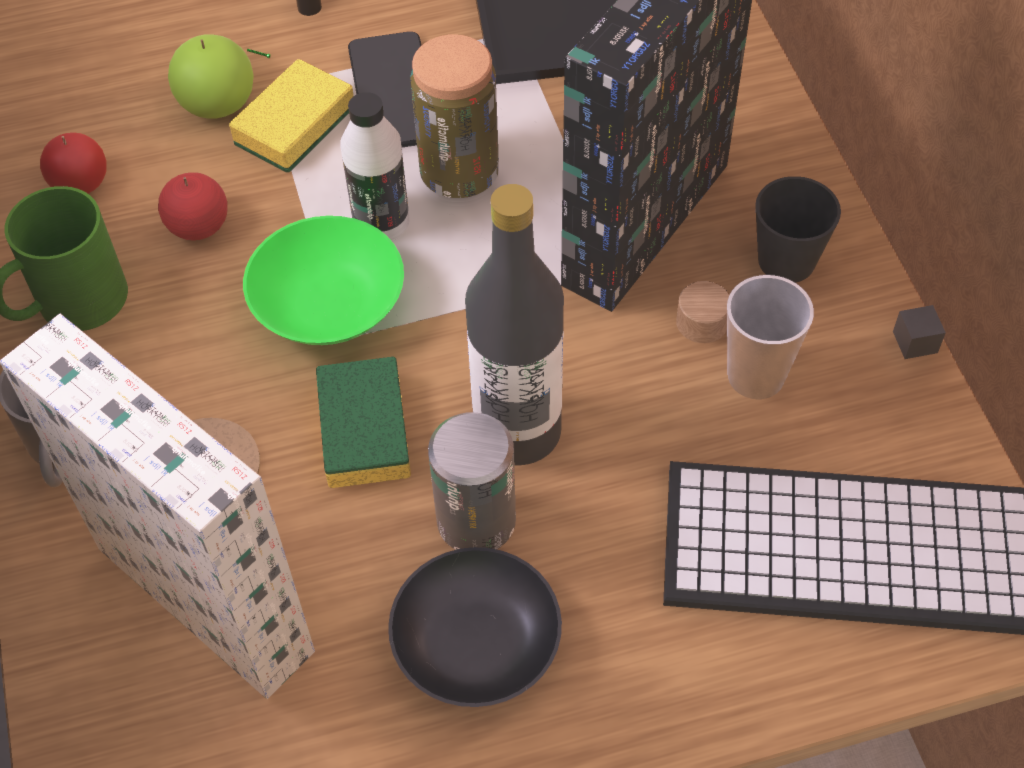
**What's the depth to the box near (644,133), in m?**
1.213 m

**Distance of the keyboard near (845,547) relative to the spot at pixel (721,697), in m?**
0.163 m

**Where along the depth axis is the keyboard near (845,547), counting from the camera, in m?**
1.209 m

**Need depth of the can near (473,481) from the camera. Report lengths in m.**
1.130 m

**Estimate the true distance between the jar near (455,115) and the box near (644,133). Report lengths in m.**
0.209 m

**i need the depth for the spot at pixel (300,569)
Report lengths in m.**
1.225 m

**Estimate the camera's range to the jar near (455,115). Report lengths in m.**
1.344 m

